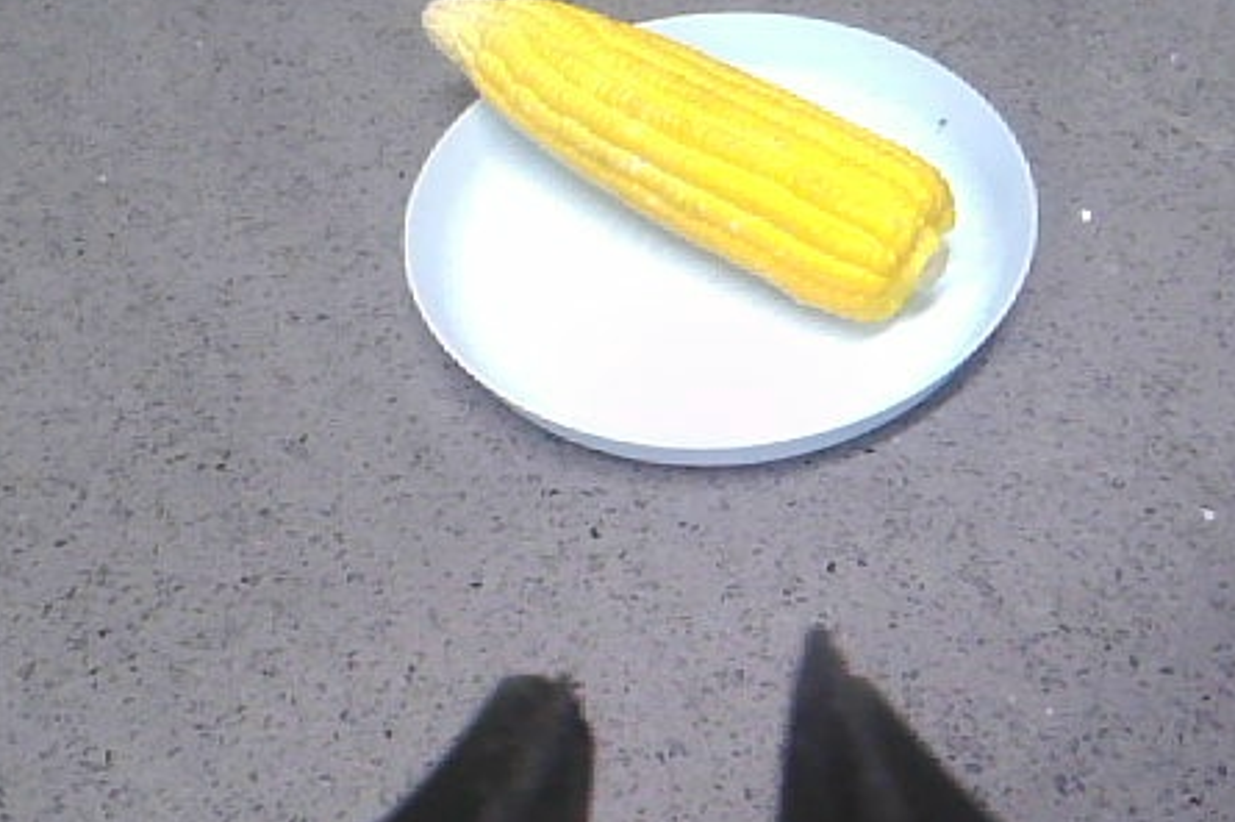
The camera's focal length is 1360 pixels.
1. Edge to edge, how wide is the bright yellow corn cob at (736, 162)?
4.8 centimeters
